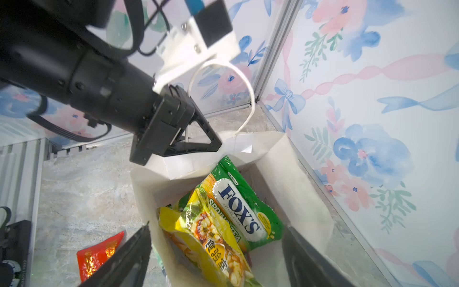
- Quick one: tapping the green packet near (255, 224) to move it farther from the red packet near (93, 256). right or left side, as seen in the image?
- Left.
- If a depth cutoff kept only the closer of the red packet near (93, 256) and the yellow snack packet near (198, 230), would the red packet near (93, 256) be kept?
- No.
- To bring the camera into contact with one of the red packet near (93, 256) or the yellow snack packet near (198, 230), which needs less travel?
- The yellow snack packet.
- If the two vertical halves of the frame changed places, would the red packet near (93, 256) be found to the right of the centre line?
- Yes.
